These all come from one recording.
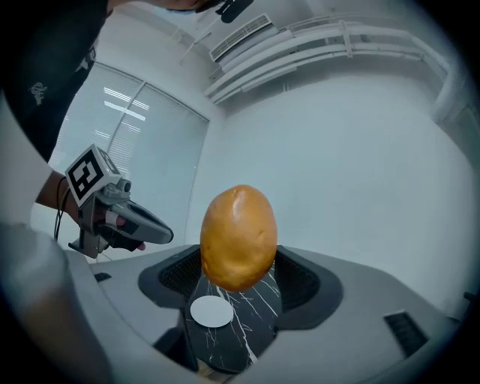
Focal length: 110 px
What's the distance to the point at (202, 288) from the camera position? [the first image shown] 16.3 in
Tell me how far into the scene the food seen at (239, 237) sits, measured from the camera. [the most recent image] 2.6 in
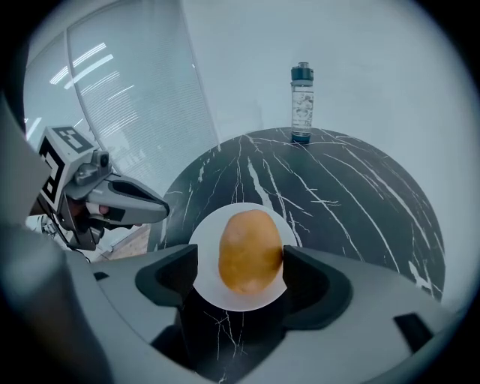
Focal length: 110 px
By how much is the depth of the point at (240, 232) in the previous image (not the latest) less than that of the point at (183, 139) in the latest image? 38.3 in
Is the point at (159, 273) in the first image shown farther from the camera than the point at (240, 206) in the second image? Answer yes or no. No
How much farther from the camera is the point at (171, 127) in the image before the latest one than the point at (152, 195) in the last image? 43.0 in
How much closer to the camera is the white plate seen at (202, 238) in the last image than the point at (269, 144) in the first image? 39.2 in
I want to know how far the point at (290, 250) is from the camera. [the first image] 2.8 in
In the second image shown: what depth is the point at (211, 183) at 11.0 in
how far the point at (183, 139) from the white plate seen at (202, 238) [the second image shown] 46.6 in
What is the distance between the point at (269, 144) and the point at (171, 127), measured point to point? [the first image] 49.4 in
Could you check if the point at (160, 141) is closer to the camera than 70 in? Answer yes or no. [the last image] Yes
